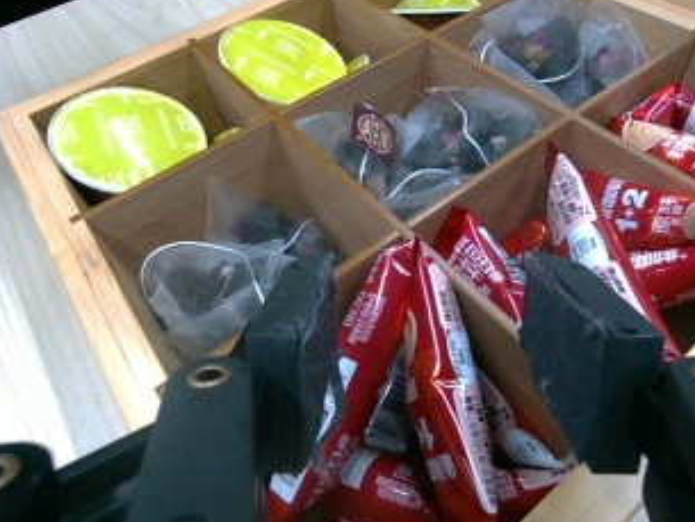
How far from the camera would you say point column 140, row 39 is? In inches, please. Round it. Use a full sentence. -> Measured from the camera, point column 140, row 39 is 15 inches away.
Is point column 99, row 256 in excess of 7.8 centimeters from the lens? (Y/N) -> Y
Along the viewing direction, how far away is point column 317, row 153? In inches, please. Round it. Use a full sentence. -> The distance from the camera to point column 317, row 153 is 6 inches.
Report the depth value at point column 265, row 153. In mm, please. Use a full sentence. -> From where the picture was taken, point column 265, row 153 is about 175 millimeters away.
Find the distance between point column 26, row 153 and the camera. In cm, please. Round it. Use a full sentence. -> From the viewpoint of this photo, point column 26, row 153 is 18 centimeters away.
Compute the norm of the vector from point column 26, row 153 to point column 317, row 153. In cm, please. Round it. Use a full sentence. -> distance from point column 26, row 153 to point column 317, row 153 is roughly 10 centimeters
